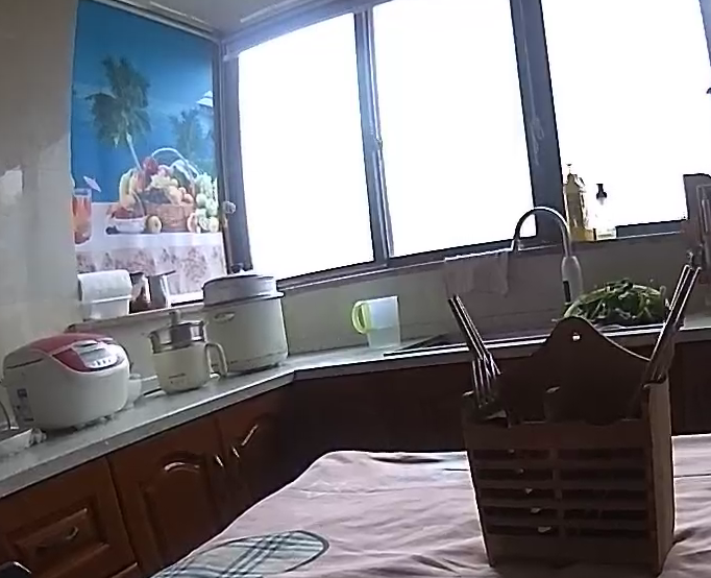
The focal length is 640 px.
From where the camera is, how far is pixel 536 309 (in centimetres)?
203.7

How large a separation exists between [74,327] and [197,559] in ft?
4.801

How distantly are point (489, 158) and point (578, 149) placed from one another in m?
0.334

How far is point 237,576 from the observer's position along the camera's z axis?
1.738 ft

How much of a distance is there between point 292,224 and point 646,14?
64.59 inches

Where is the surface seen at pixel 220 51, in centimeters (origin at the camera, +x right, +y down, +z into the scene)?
(-68.8, -110.6, 283.9)

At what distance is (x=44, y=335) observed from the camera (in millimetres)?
1744

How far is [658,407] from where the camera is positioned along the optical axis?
399 millimetres

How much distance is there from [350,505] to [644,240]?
1.569 m

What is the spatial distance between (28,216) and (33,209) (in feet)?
0.095

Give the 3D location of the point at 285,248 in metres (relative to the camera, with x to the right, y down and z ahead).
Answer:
(-0.309, -0.177, 2.781)

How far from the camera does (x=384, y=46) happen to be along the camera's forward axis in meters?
2.559

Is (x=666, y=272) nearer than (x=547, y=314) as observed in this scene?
Yes

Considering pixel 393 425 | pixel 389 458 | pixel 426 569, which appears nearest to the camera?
pixel 426 569

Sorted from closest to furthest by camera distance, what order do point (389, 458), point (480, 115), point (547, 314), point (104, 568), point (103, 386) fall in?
point (389, 458) → point (104, 568) → point (103, 386) → point (547, 314) → point (480, 115)

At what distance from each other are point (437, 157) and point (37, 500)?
6.175 ft

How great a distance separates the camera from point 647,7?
206.2 centimetres

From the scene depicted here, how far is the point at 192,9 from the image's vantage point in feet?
8.378

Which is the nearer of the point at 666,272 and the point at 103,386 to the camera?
the point at 103,386

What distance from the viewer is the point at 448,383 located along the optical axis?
64.35 inches

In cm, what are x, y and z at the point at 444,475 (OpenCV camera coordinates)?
(10.1, 21.7, 72.5)

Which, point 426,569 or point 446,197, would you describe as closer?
point 426,569

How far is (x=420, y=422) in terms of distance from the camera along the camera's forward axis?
66.08 inches
